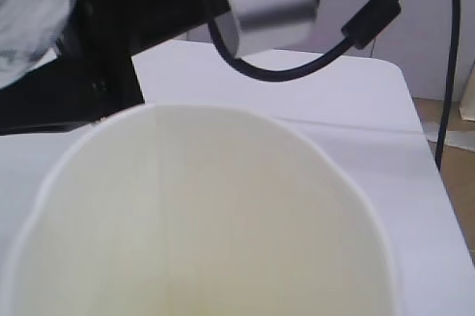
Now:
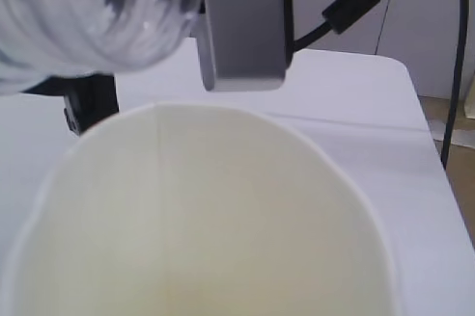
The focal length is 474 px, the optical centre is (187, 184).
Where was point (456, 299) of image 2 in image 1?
[451, 299]
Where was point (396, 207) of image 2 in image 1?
[391, 209]
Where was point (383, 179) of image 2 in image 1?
[379, 181]
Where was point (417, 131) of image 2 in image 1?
[412, 133]
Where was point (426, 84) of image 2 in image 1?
[419, 86]
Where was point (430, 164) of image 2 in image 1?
[424, 166]
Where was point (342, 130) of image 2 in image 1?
[338, 133]
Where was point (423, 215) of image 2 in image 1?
[418, 216]
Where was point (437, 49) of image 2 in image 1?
[432, 51]
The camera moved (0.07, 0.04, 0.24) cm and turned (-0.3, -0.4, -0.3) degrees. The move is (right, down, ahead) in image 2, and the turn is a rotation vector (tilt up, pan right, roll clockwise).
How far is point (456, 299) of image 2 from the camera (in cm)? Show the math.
Same point in image 1: (451, 299)
Lens distortion: small
With the camera's turn undone = (451, 299) rotated by (0.3, 0.4, 0.3) degrees = (454, 298)
Disparity in x = 454 - 456 = -2 px, too small to triangulate
Depth by eye ~ 25.5 cm
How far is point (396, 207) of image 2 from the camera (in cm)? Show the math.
Same point in image 1: (391, 209)
Lens distortion: small
With the camera's turn undone = (391, 209) rotated by (0.3, 0.4, 0.3) degrees = (395, 208)
Disparity in x = 395 - 396 = -1 px, too small to triangulate
Depth by eye ~ 31.7 cm
